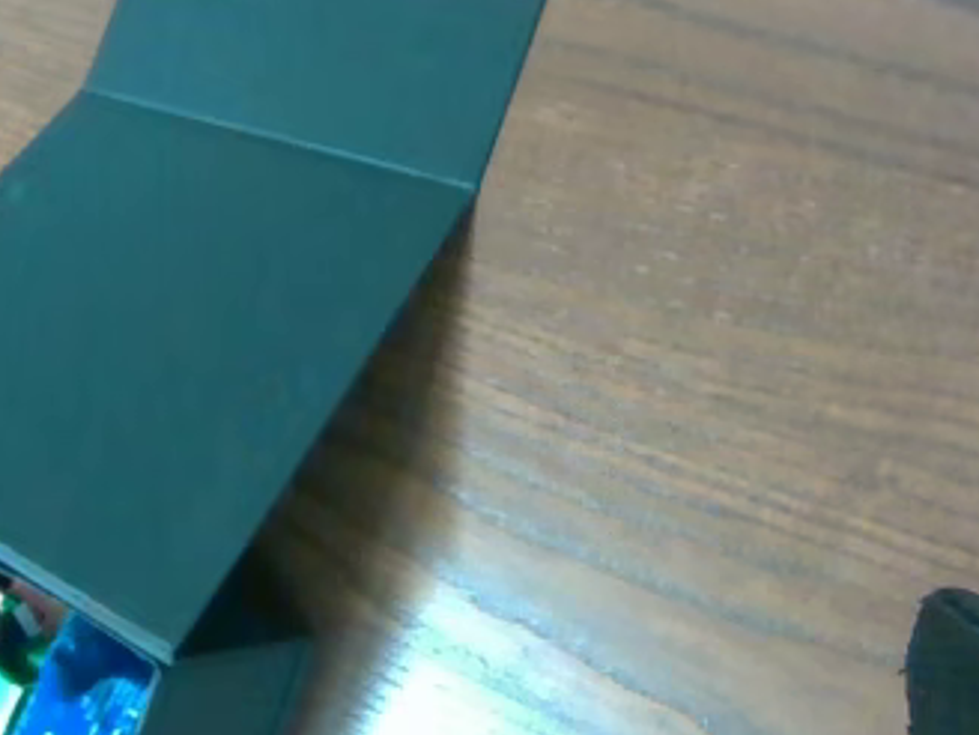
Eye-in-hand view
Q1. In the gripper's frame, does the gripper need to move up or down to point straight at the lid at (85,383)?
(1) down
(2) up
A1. (1)

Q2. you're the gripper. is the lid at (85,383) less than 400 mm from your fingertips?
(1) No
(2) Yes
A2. (2)

